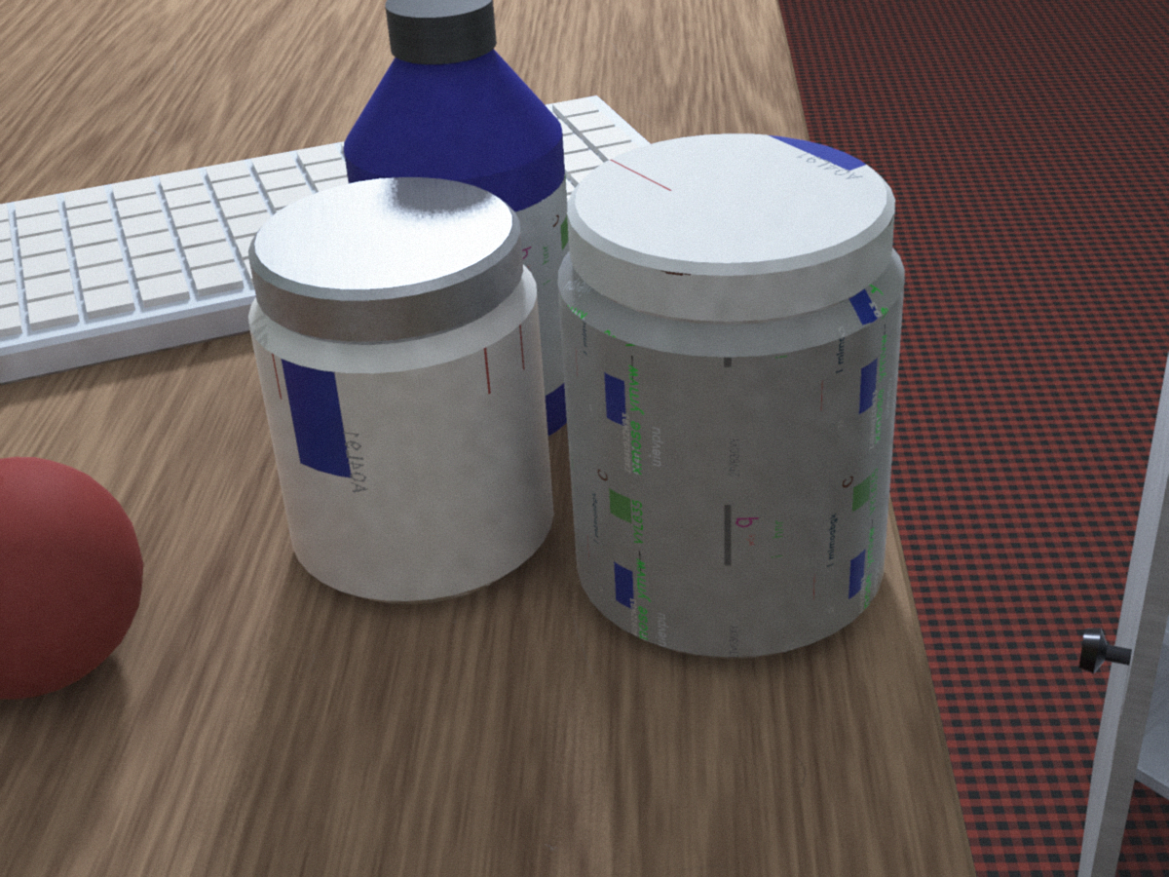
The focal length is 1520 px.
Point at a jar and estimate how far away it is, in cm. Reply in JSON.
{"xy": [731, 390], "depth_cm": 33.3}
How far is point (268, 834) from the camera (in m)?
0.342
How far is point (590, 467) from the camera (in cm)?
36.8
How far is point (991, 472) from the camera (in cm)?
177.3
